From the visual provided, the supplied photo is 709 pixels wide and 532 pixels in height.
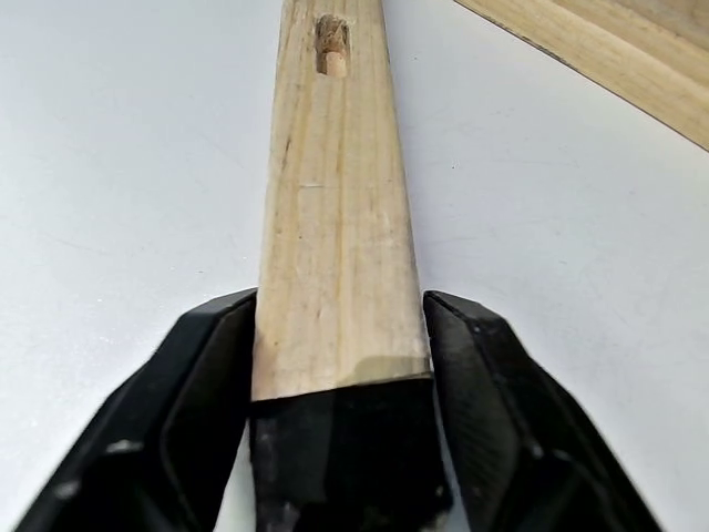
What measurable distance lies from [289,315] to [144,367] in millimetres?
31

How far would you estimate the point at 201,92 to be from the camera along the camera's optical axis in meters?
0.139

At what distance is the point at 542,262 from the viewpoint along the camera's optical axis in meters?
0.116

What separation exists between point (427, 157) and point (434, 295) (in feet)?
0.227

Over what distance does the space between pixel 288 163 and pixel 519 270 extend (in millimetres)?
83

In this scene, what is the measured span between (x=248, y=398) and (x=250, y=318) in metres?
0.019

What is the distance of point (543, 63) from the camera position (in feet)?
0.550

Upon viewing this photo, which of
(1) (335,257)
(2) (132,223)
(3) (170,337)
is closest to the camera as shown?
(3) (170,337)

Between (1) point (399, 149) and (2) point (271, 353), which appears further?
(1) point (399, 149)

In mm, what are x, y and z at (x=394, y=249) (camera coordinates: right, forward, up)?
(11, 89, 9)

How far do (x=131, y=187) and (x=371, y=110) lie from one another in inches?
3.42

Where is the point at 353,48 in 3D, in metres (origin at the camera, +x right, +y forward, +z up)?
(-0.001, 0.125, 0.087)

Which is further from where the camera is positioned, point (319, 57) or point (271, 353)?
point (319, 57)

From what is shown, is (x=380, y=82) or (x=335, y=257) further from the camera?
(x=380, y=82)

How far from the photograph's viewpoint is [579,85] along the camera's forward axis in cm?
16.4

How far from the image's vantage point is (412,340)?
79mm

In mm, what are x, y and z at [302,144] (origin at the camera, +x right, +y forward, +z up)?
(-16, 104, 43)

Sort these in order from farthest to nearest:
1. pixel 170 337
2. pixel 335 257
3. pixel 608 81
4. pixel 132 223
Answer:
pixel 608 81
pixel 132 223
pixel 335 257
pixel 170 337

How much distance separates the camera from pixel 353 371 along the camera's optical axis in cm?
7.4

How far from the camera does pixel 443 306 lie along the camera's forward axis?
0.258 ft

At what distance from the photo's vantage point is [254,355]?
78 millimetres

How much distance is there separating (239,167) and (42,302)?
0.242 feet

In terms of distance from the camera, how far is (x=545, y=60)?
16.9 cm
